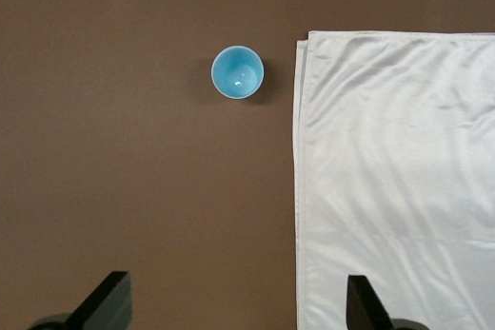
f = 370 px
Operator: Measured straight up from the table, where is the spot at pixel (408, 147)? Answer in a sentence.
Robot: Measured up from the table, the spot at pixel (408, 147) is at 0.000 m.
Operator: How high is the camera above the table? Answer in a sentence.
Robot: The camera is 0.626 m above the table.
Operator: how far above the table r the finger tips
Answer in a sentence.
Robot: The fingertips are 0.466 m off the table.
